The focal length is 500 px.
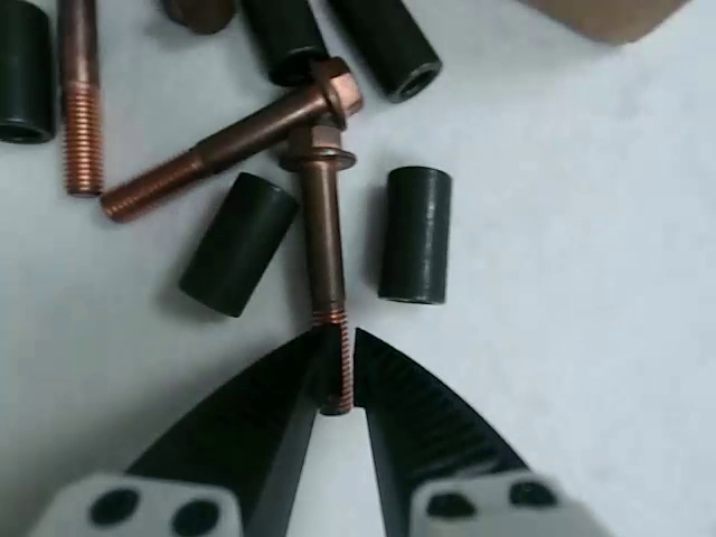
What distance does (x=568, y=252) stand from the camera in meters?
0.141

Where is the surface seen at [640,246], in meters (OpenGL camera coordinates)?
(0.077, 0.006, -0.143)

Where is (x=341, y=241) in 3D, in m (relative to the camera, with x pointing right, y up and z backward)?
(-0.007, 0.008, -0.136)

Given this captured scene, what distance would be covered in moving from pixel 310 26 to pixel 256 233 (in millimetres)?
55

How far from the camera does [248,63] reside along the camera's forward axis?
139mm

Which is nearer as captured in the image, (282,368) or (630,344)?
(282,368)

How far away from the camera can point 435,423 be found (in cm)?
9.8

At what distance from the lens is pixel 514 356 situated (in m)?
0.137

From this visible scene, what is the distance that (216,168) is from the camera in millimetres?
130

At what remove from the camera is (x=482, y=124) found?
14.2cm

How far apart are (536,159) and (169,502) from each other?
0.122 m

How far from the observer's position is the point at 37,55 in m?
0.126

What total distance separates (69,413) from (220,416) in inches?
2.22

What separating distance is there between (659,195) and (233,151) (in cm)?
11.9

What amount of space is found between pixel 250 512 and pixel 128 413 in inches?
2.72

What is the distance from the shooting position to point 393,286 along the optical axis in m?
0.123

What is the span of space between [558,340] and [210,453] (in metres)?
0.095

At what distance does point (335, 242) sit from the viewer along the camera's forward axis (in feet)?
0.417

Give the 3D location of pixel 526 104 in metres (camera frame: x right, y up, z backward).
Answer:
(0.045, 0.047, -0.144)

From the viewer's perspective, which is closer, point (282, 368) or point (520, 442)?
point (282, 368)
